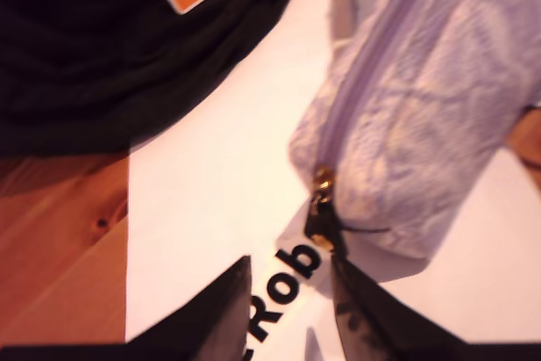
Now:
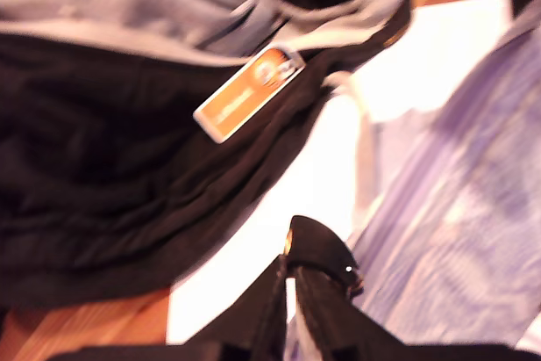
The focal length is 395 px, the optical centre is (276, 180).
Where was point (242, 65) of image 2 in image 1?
out of view
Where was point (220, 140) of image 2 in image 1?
[182, 11]
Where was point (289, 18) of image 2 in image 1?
out of view
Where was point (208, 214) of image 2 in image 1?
[172, 76]
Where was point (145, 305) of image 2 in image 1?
[95, 167]
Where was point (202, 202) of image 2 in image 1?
[166, 62]
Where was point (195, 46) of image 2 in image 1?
out of view
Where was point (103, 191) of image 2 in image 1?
[50, 29]
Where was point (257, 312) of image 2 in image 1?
on the gripper
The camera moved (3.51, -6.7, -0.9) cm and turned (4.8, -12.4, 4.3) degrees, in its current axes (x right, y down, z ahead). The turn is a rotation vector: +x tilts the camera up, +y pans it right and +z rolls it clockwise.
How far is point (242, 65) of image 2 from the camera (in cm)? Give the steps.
Same point in image 1: out of view, so can't triangulate
Depth ≈ 35.2 cm
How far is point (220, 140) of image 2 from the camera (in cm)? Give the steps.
Same point in image 1: (182, 11)
Lens distortion: small
With the camera's turn undone = (182, 11) rotated by (-4.8, 12.4, -4.3) degrees = (260, 57)
Disparity in y = 57 − 140 = -83 px
Pixels from centre = 57 − 180 = -123 px
Depth = (focal length × move down − pixels from centre × move ahead) ÷ disparity = (395 × (-6.7) − (-123) × (-0.9)) ÷ (-83) = (-2646.5 − 110.7) ÷ (-83) = -2757.2 ÷ (-83) = 33.2 cm
